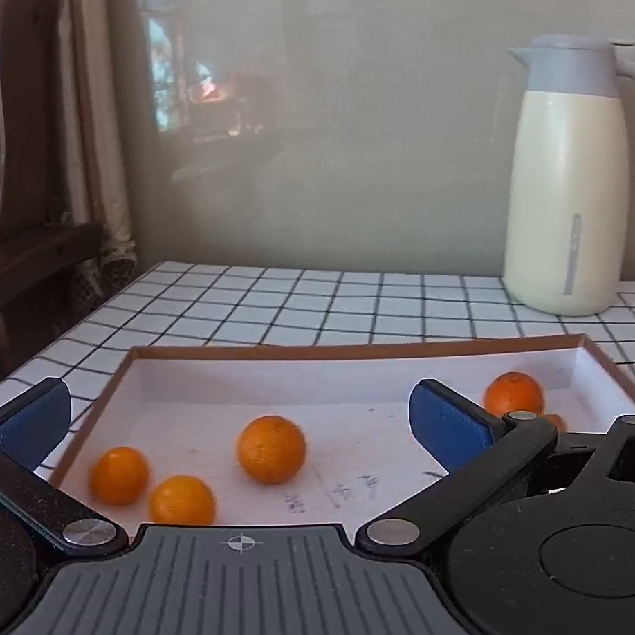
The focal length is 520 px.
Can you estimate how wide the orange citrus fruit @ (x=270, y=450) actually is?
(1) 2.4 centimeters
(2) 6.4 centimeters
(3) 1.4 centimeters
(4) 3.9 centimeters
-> (4)
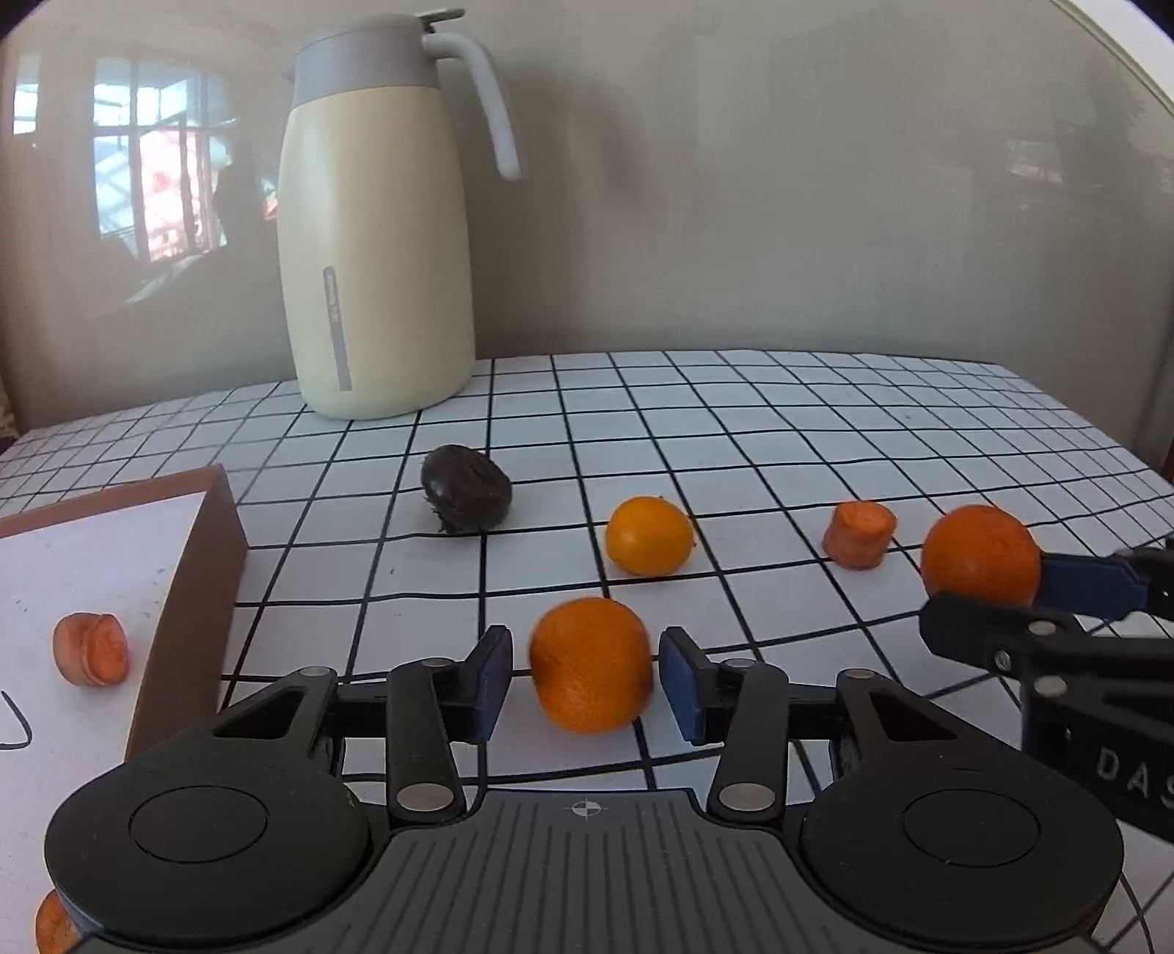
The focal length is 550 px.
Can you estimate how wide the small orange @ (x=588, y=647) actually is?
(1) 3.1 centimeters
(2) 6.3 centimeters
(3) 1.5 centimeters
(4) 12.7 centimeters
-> (1)
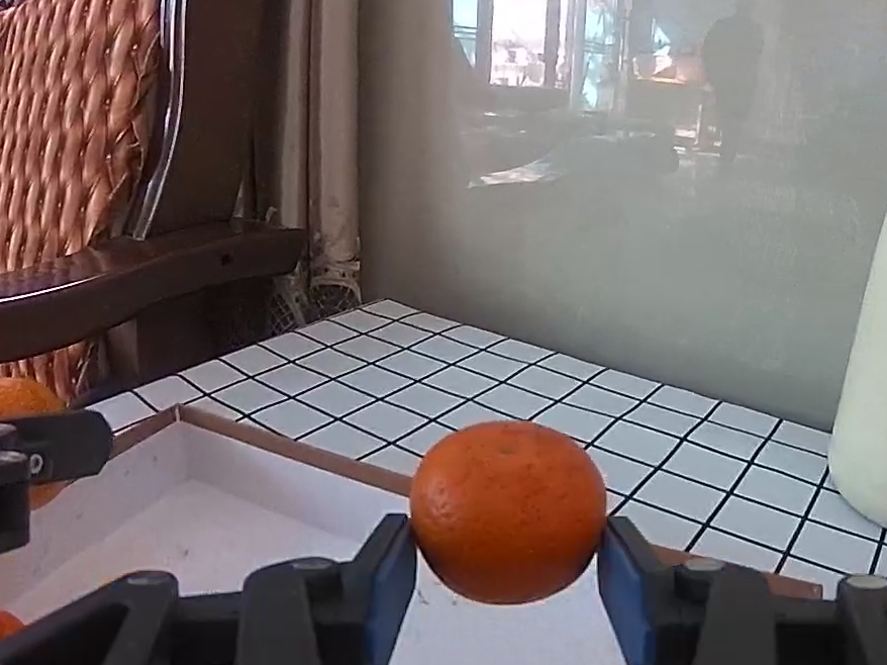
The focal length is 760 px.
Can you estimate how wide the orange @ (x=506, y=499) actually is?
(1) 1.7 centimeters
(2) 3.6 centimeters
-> (2)
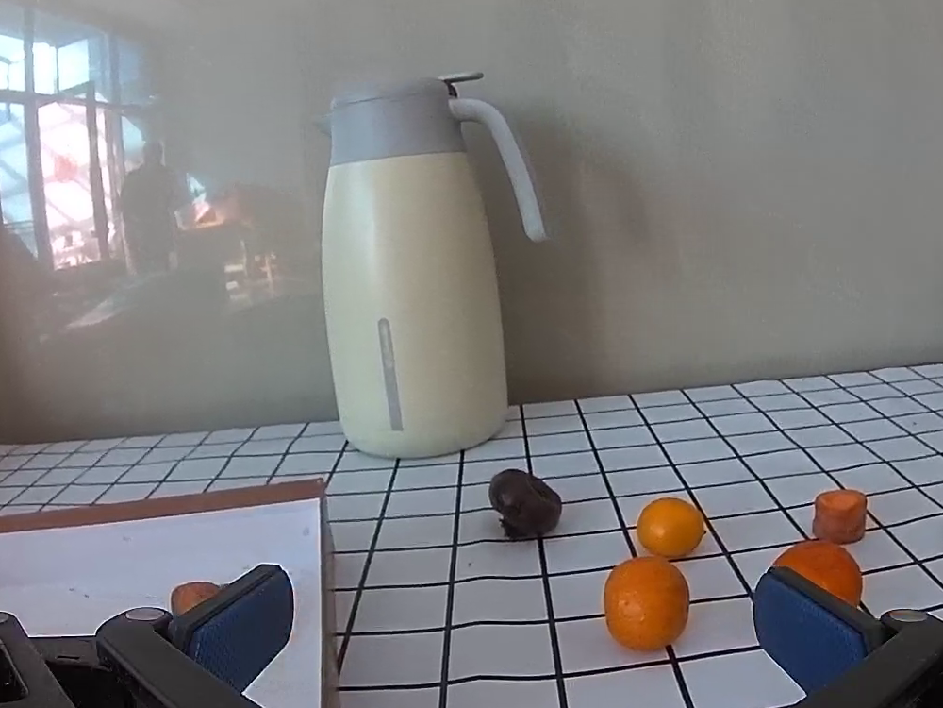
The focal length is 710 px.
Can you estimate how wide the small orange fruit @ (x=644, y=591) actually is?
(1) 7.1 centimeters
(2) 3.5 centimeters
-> (2)
